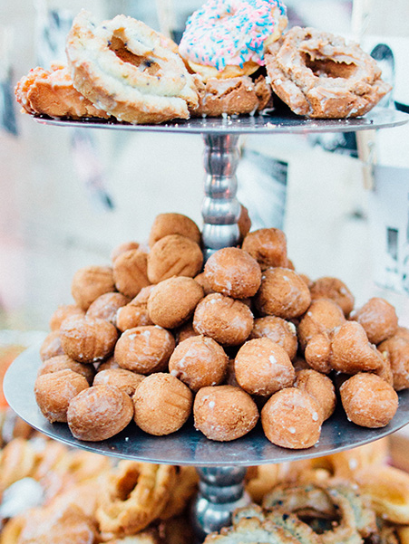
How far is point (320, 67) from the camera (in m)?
0.49
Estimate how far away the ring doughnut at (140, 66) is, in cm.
45.0
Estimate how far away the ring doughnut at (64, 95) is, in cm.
47.8
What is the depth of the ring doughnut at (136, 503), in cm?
61.0
